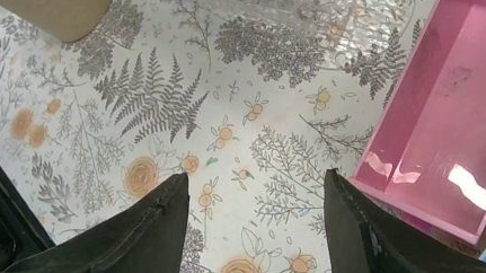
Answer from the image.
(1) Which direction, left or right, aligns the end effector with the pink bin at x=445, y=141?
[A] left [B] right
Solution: B
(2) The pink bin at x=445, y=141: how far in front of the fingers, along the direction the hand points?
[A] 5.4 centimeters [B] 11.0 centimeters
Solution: B
